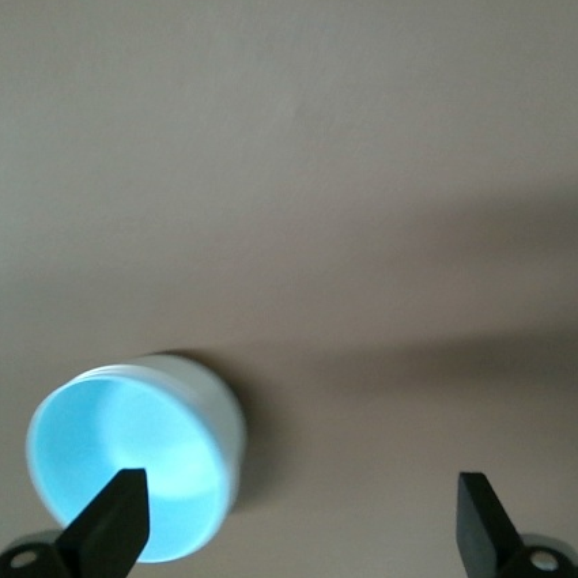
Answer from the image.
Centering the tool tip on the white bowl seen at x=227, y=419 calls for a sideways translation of 56 millimeters left.
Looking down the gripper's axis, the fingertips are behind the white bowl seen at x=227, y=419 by 143 millimeters.
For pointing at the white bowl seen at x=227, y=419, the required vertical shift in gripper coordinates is down.
